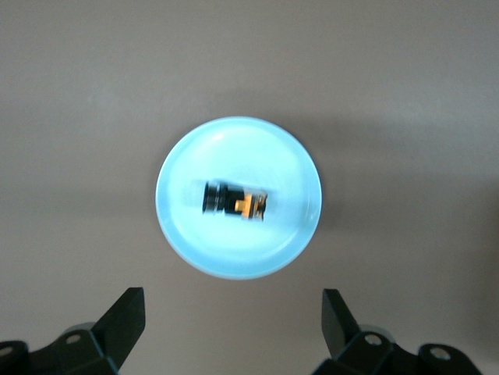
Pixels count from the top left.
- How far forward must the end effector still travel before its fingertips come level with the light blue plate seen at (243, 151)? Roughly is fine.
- Approx. 18 centimeters
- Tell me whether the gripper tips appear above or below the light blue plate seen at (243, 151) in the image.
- Below
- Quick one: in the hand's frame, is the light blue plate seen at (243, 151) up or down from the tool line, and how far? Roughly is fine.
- Up 9 centimeters
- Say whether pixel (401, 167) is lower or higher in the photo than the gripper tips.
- Higher
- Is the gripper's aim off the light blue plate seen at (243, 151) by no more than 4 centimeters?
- No
